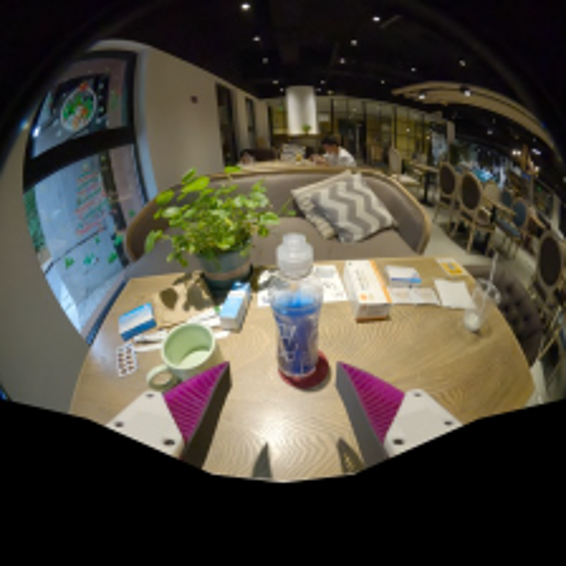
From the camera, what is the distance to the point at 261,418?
29.8 centimetres

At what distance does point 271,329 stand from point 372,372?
218 millimetres

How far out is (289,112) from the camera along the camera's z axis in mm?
3894

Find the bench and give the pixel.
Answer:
(380, 355)

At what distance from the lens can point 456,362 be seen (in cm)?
32.3

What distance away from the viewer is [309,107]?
3.807 m

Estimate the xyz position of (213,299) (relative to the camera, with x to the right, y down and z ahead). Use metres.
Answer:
(-0.173, 0.043, 0.518)

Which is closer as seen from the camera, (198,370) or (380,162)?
(198,370)

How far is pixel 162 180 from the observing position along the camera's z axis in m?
1.561

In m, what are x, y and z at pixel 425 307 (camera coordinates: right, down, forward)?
(0.347, 0.062, 0.459)

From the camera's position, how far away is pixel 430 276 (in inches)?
21.63

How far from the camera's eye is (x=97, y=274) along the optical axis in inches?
39.60

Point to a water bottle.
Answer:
[296,314]

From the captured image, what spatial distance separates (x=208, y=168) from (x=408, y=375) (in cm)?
308.4

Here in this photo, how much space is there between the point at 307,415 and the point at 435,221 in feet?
11.791

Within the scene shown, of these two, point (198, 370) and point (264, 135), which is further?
point (264, 135)

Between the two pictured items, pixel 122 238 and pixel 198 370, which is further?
pixel 122 238

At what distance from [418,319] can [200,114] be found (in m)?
3.105

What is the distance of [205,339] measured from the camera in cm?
37.5
